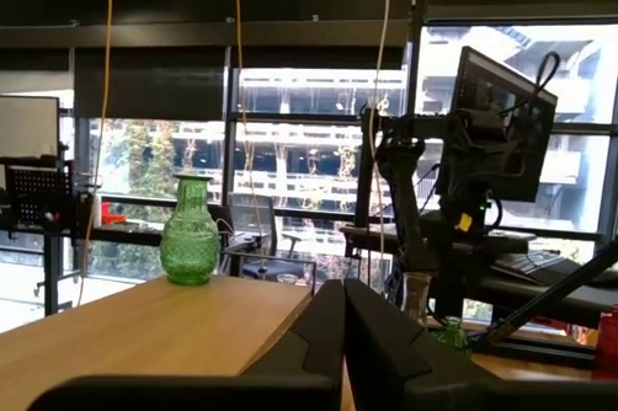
The lateral correction needed for the green vase at 191,240 is to the left.
Only counting the approach direction, the green vase at 191,240 is forward of the fingertip plane by 35 centimeters.
